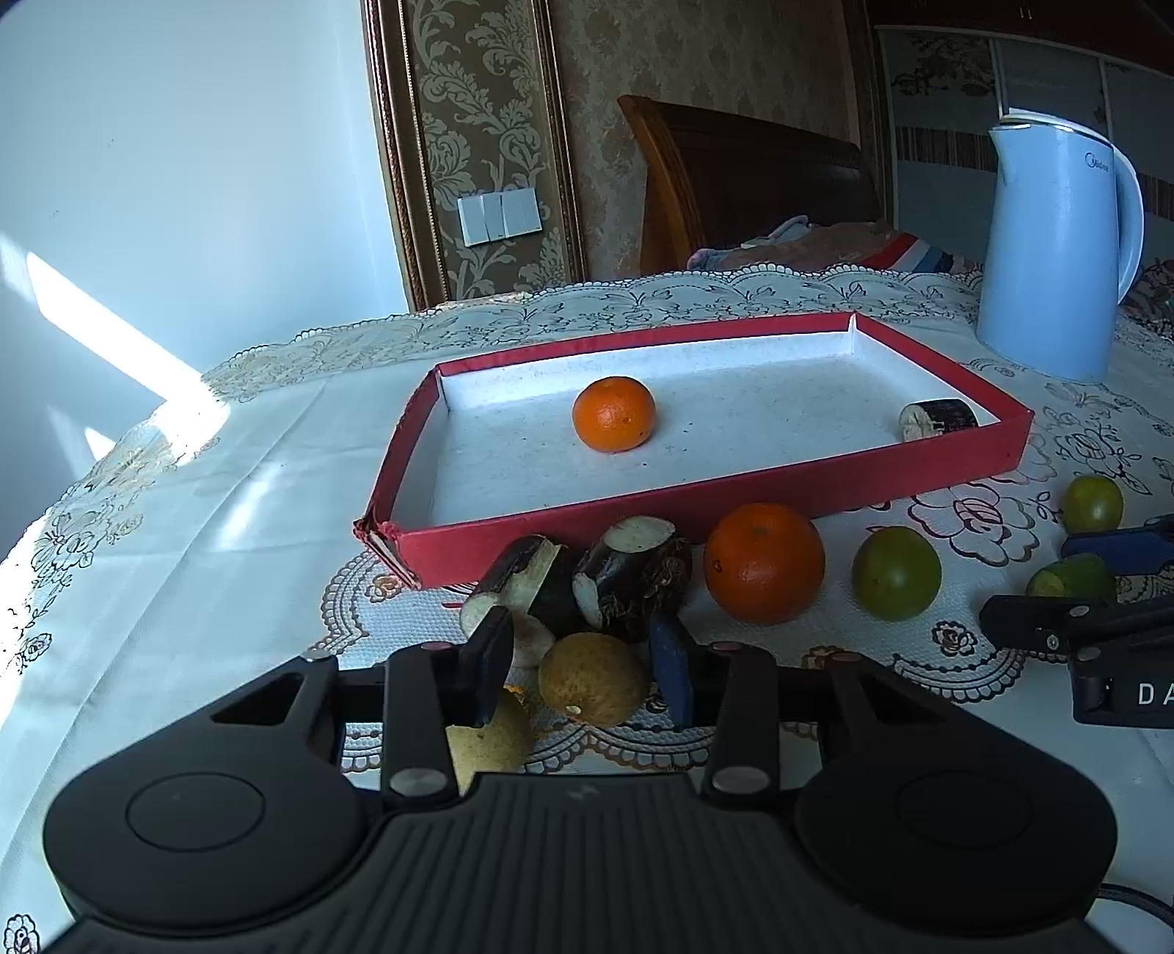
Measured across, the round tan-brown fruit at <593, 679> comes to 31 millimeters.
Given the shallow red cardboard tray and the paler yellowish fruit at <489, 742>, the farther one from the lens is the shallow red cardboard tray.
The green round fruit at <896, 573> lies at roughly 159 millimeters from the camera.
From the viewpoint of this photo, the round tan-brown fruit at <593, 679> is 137 millimeters away.
